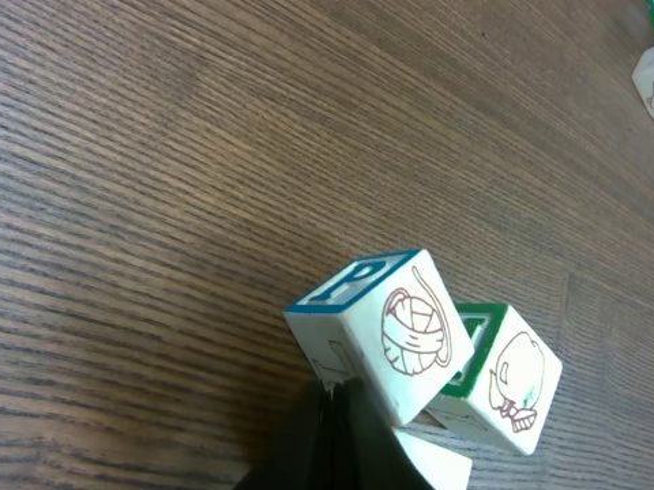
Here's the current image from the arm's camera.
1. From this vantage point, how far off is the point at column 645, row 55? Measure in cm. Answer in JSON.
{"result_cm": 23.8}
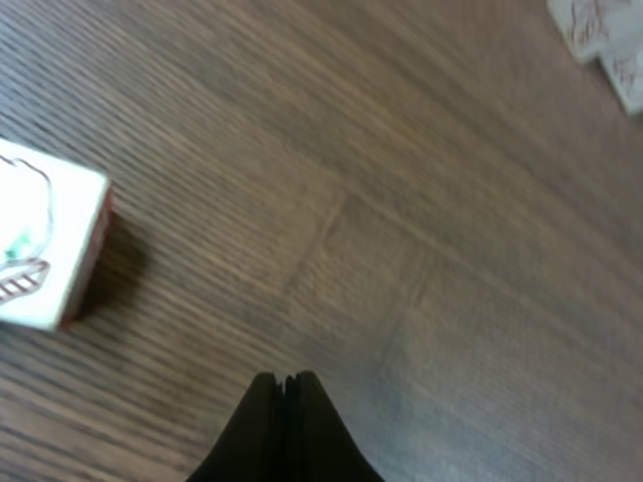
2. From this vantage point, how far off is the point at column 139, row 363? Measure in cm. Answer in JSON.
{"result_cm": 10.1}
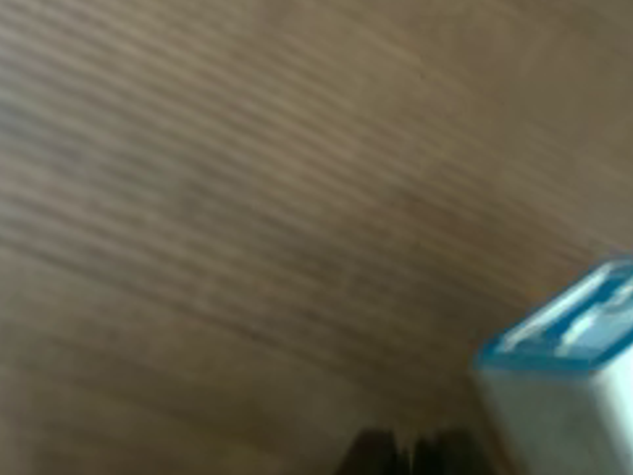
3. From this vantage point, how far off is the point at column 534, row 35? Measure in cm. Answer in JSON.
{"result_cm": 12.8}
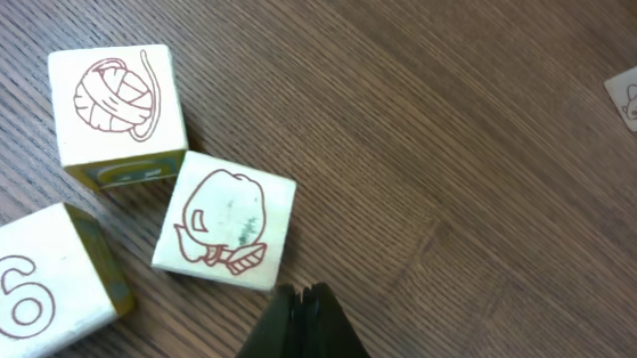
4. From this vantage point, how far off is the point at column 417, row 185? Measure in cm. Answer in JSON.
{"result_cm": 14.5}
